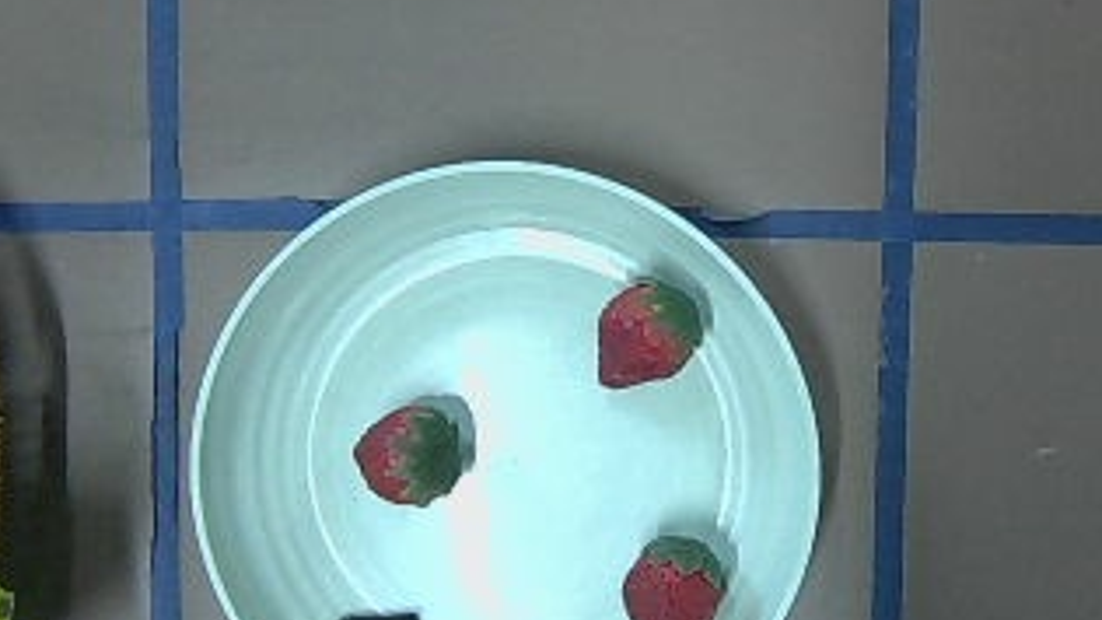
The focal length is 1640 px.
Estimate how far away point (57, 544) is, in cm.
53.9
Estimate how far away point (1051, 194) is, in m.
0.534
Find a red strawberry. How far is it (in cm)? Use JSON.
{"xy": [673, 586], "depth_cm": 50.9}
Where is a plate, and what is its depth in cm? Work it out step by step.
Pixel: (463, 278)
Opposite edges: (232, 318), (784, 614)
Size in the image = √((784 − 232)² + (614 − 318)²) = 626 px
Real size ≈ 19.8 cm
Depth = focal length × real size ÷ size in the image = 1640 × 19.8 ÷ 626 = 51.9 cm
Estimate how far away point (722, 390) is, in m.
0.529
